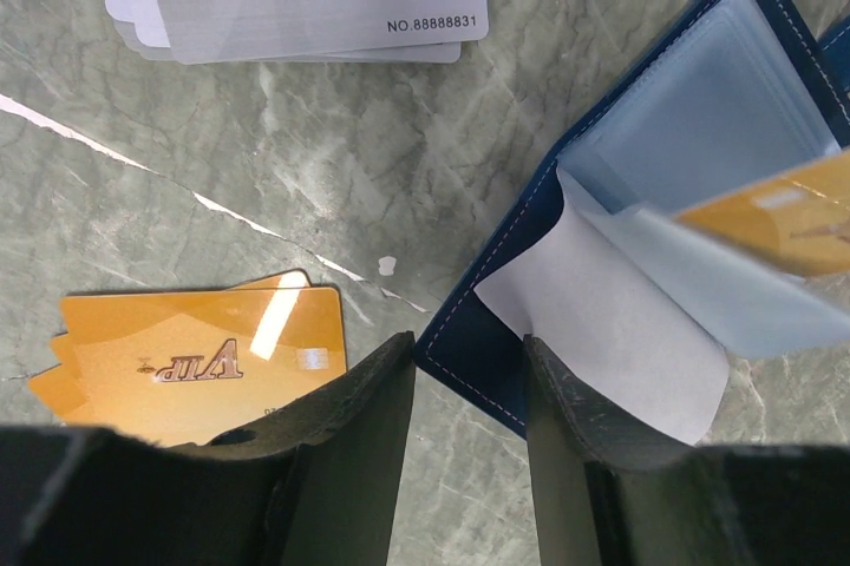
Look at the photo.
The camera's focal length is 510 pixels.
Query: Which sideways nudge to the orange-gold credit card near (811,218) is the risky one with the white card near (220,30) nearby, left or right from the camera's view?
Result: left
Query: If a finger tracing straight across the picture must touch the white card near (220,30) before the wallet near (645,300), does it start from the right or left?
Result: left
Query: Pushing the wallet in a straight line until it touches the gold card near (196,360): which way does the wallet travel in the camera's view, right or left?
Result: left
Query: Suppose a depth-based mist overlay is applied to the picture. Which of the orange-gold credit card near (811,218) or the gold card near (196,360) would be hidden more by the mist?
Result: the gold card
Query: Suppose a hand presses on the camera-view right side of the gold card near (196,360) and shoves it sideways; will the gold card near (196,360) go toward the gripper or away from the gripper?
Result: away from the gripper
